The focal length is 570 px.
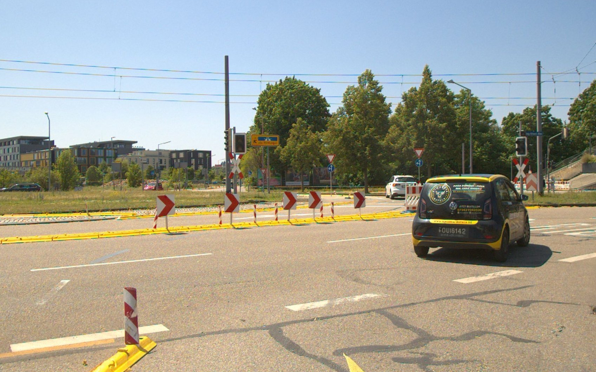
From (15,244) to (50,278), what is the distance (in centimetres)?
452

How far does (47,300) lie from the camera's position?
22.9 ft

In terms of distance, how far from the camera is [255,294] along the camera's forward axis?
24.2 ft

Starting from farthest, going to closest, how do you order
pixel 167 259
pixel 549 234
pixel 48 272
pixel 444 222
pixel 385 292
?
pixel 549 234 → pixel 167 259 → pixel 444 222 → pixel 48 272 → pixel 385 292

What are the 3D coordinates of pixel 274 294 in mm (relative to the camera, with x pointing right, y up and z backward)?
(-302, -1336, -7360)

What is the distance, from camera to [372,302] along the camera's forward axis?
22.7ft

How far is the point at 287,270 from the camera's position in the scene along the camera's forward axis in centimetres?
903

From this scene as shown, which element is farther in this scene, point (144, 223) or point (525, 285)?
point (144, 223)

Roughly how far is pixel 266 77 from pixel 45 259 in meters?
22.0

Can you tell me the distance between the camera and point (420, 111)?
56.7 metres

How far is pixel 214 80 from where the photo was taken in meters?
33.5

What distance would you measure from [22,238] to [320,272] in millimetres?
8356

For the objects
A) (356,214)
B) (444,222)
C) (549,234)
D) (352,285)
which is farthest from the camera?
(356,214)

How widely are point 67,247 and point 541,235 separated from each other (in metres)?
11.0

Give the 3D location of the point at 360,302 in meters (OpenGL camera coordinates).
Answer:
(0.76, -1.37, -7.03)

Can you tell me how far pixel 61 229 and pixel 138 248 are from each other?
211 inches

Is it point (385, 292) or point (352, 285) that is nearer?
point (385, 292)

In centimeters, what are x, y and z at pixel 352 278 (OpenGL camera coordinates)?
(81, -131, -846)

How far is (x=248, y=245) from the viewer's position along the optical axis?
1190cm

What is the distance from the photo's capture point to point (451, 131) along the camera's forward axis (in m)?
55.8

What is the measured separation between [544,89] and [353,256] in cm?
3201

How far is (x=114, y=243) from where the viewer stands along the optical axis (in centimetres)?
1230

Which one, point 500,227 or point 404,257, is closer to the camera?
point 500,227
